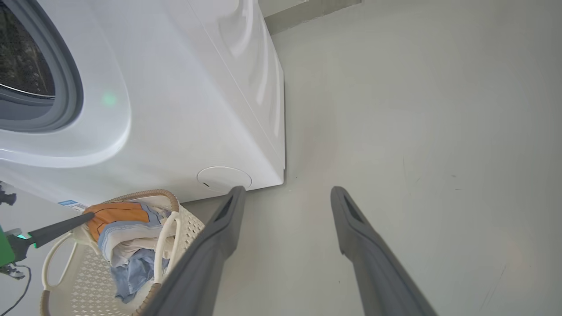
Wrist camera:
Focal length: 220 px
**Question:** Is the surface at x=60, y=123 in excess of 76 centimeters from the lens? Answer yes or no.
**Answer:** No

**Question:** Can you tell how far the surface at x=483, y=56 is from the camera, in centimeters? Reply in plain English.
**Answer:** The surface at x=483, y=56 is at a depth of 47.0 centimeters.

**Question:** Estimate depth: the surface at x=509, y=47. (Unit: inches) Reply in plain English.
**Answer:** From the viewpoint of this photo, the surface at x=509, y=47 is 18.1 inches away.

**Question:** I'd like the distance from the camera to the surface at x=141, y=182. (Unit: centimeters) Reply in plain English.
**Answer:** From the lens, the surface at x=141, y=182 is about 43.6 centimeters away.

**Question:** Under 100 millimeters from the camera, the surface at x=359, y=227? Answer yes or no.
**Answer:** Yes

